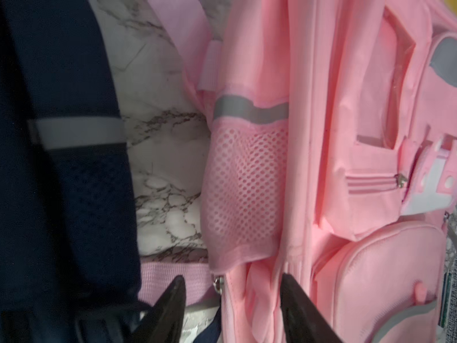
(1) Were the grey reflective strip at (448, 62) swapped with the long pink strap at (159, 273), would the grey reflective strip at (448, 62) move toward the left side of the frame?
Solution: Yes
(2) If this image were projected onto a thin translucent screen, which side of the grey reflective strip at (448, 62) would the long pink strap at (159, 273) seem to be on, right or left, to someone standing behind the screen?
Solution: Right
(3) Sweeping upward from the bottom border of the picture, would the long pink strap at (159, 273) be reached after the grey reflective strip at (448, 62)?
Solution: No
